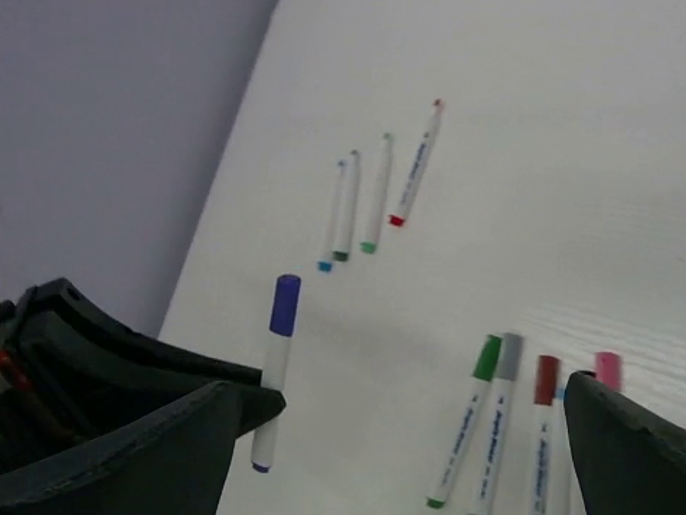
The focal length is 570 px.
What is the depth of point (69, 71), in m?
0.660
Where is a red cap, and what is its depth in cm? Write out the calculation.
Location: (548, 365)
Endpoints: (544, 405), (549, 356)
Span in pixels = sqrt((549 - 544)^2 + (405 - 356)^2) = 49 px
True span: about 3.0 cm
Distance from the camera = focal length * true span / span in pixels = 570 * 3.0 / 49 = 34.9 cm
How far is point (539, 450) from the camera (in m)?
0.332
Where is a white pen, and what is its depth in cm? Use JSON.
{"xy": [512, 344], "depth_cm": 36.7}
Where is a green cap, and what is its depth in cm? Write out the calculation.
Location: (486, 361)
Endpoints: (481, 378), (495, 336)
Span in pixels = sqrt((495 - 481)^2 + (378 - 336)^2) = 44 px
True span: about 2.9 cm
Distance from the camera = focal length * true span / span in pixels = 570 * 2.9 / 44 = 37.6 cm
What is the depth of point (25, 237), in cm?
67.7
